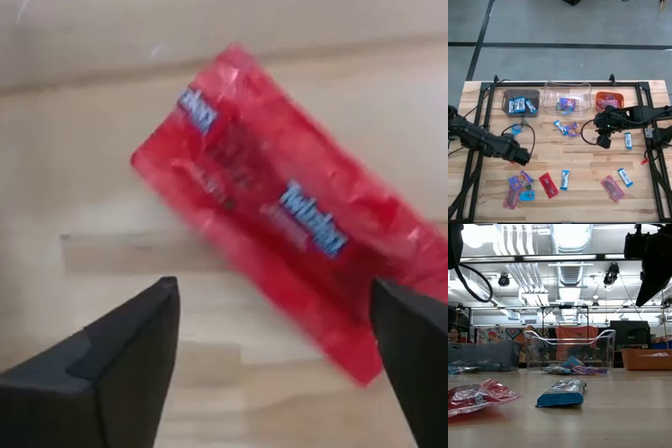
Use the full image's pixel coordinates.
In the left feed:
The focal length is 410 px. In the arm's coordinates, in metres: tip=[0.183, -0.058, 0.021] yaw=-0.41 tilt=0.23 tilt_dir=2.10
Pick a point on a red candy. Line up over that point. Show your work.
Red candy: pixel (305, 217)
Where the gripper would land: (285, 263)
Error right in the image: about 0.006 m
Error up in the image: about 0.016 m
Image right, in the arm's axes = (cos(yaw), sin(yaw)) = (cos(-0.41), sin(-0.41)) = (0.917, -0.399)
Image up, in the arm's axes = (-sin(yaw), cos(yaw)) = (0.399, 0.917)
Move = error right * image right + error up * image up = 0.006 * (0.917, -0.399) + 0.016 * (0.399, 0.917) = (0.012, 0.012) m
Goal = tip + move = (0.183, -0.058) + (0.012, 0.012) = (0.195, -0.046) m
Length of the move = sqrt(0.012^2 + 0.012^2) = 0.017 m
Lined up to begin with (within 0.02 m)? 0.017 < 0.02, so yes
